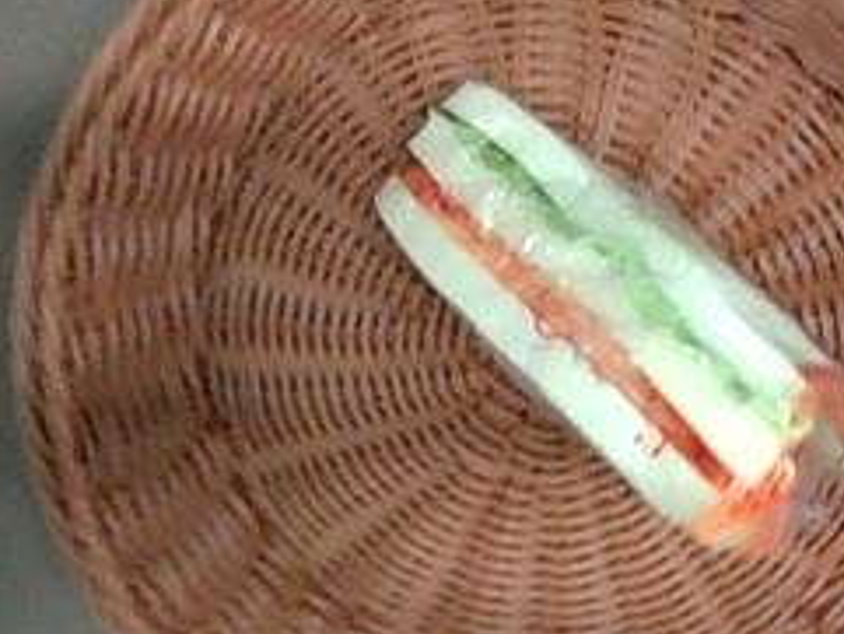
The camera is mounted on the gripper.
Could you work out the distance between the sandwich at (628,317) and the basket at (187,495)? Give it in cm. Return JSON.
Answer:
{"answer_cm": 17.7}
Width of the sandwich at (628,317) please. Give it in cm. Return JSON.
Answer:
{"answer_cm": 5.3}
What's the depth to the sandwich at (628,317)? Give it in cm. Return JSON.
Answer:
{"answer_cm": 31.0}
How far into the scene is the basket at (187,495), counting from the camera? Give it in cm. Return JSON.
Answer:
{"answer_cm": 41.3}
